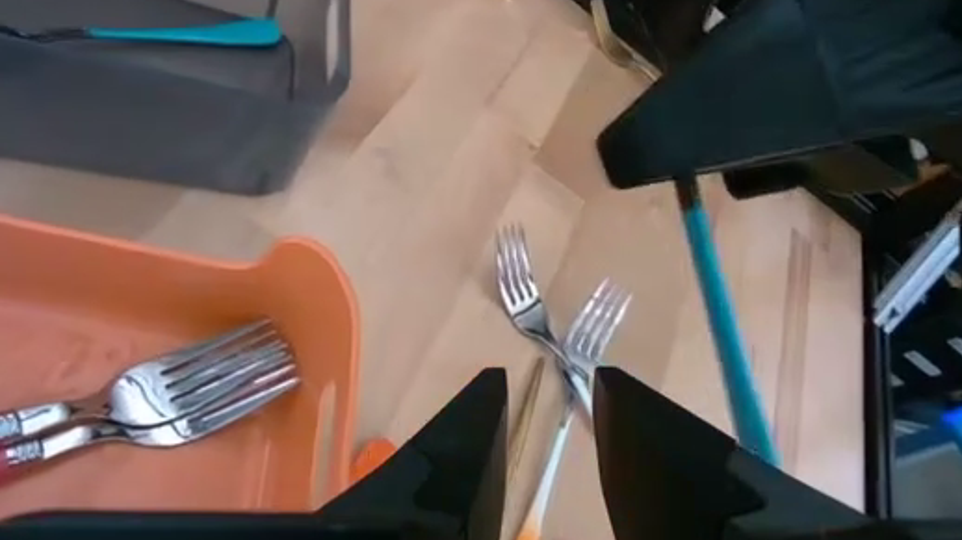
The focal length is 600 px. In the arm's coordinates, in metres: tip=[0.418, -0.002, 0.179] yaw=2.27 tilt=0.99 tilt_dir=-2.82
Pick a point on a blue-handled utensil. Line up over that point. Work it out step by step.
Blue-handled utensil: pixel (188, 30)
Spot straight below the gripper: (305, 532)
Gap right in the picture ≈ -0.103 m
Gap up in the picture ≈ 0.234 m
Picture right, in the arm's axes = (cos(yaw), sin(yaw)) = (cos(2.27), sin(2.27)) = (-0.644, 0.765)
Picture up, in the arm's axes = (-sin(yaw), cos(yaw)) = (-0.765, -0.644)
Move = gap right · picture right + gap up · picture up = -0.103 · (-0.644, 0.765) + 0.234 · (-0.765, -0.644) = (-0.113, -0.229) m
New position = tip + move = (0.418, -0.002) + (-0.113, -0.229) = (0.305, -0.231) m
Length of the move = √((-0.113)² + (-0.229)²) = 0.255 m
Lined up already (within 0.02 m)? 0.255 ≥ 0.02, so no
